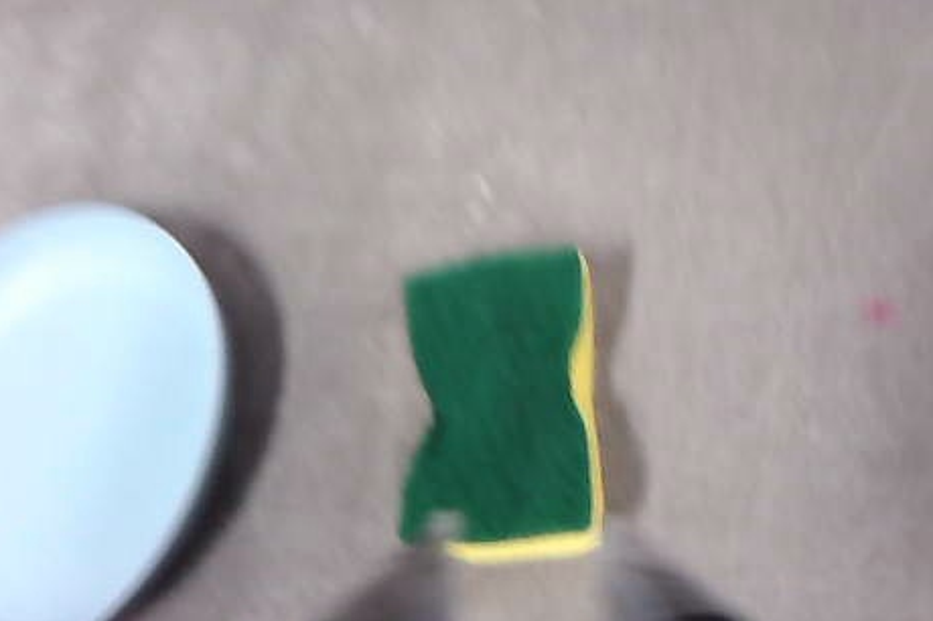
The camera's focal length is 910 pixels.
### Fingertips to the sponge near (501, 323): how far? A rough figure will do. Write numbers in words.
nineteen centimetres

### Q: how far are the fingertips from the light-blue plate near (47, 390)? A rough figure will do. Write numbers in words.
thirty-five centimetres

